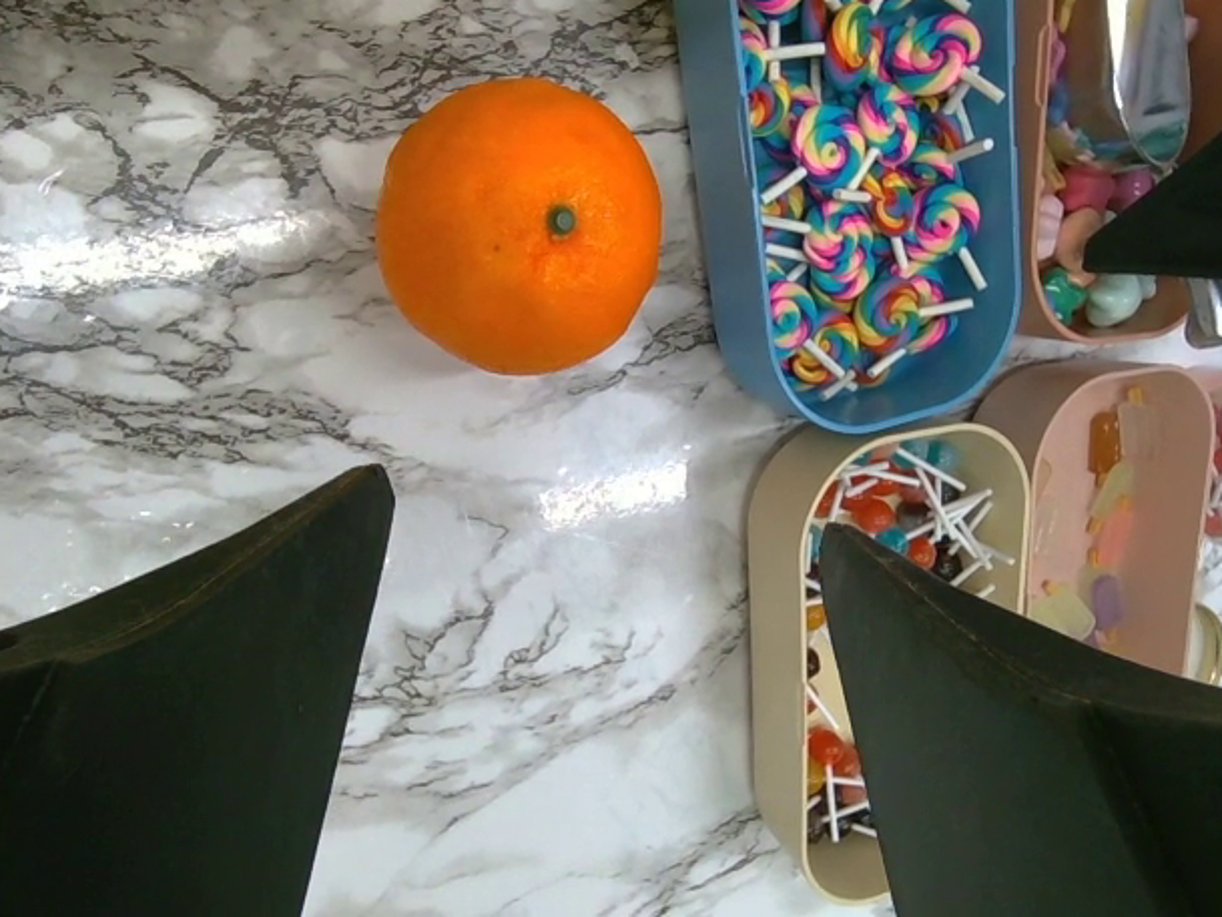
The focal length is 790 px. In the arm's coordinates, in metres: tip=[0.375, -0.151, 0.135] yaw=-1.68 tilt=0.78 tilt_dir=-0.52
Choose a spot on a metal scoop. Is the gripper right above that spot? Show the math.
Metal scoop: at (1128, 39)
Going straight down, the gripper lands at: (478, 446)
Offset right in the picture ~ 0.223 m
Offset up in the picture ~ 0.137 m
Picture right, in the arm's axes = (cos(yaw), sin(yaw)) = (cos(-1.68), sin(-1.68)) = (-0.109, -0.994)
Picture up, in the arm's axes = (-sin(yaw), cos(yaw)) = (0.994, -0.109)
Move = offset right * picture right + offset up * picture up = 0.223 * (-0.109, -0.994) + 0.137 * (0.994, -0.109) = (0.112, -0.237) m
New position = tip + move = (0.375, -0.151) + (0.112, -0.237) = (0.487, -0.388) m
Length of the move = sqrt(0.112**2 + (-0.237)**2) = 0.262 m
Lined up (within 0.02 m)? 0.262 >= 0.02, so no
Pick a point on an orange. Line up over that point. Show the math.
Orange: at (520, 199)
Going straight down, the gripper lands at: (478, 446)
Offset right in the picture ~ -0.001 m
Offset up in the picture ~ 0.068 m
Picture right, in the arm's axes = (cos(yaw), sin(yaw)) = (cos(-1.68), sin(-1.68)) = (-0.109, -0.994)
Picture up, in the arm's axes = (-sin(yaw), cos(yaw)) = (0.994, -0.109)
Move = offset right * picture right + offset up * picture up = -0.001 * (-0.109, -0.994) + 0.068 * (0.994, -0.109) = (0.068, -0.006) m
New position = tip + move = (0.375, -0.151) + (0.068, -0.006) = (0.443, -0.157) m
Length of the move = sqrt(0.068**2 + (-0.006)**2) = 0.068 m
Lined up before the move (within 0.02 m)? 0.068 >= 0.02, so no
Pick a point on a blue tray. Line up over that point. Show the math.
Blue tray: at (932, 384)
Going straight down, the gripper lands at: (478, 446)
Offset right in the picture ~ 0.158 m
Offset up in the picture ~ 0.017 m
Picture right, in the arm's axes = (cos(yaw), sin(yaw)) = (cos(-1.68), sin(-1.68)) = (-0.109, -0.994)
Picture up, in the arm's axes = (-sin(yaw), cos(yaw)) = (0.994, -0.109)
Move = offset right * picture right + offset up * picture up = 0.158 * (-0.109, -0.994) + 0.017 * (0.994, -0.109) = (0.000, -0.159) m
New position = tip + move = (0.375, -0.151) + (0.000, -0.159) = (0.375, -0.310) m
Length of the move = sqrt(0.000**2 + (-0.159)**2) = 0.159 m
Lined up before the move (within 0.02 m)? 0.159 >= 0.02, so no
